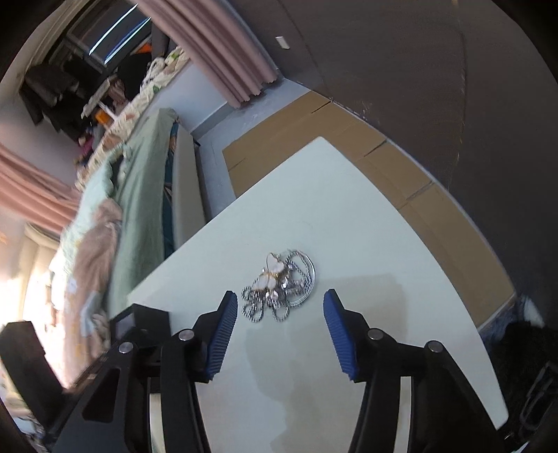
The camera depth at the black box at x=139, y=320 is 21 centimetres.
The point at x=254, y=109 sits 131 centimetres from the camera.
Measured from the camera, the point at x=278, y=359 sits behind the point at x=182, y=342 by 10 centimetres.
The point at x=374, y=214 sits 18 centimetres from the camera.
Of the point at x=135, y=101 and the point at x=363, y=309, the shallower in depth is the point at x=363, y=309.
The picture puts the point at x=374, y=161 at a depth of 70 centimetres.
The Euclidean distance from the black box at x=139, y=320 to the point at x=254, y=109 measures 150 centimetres.
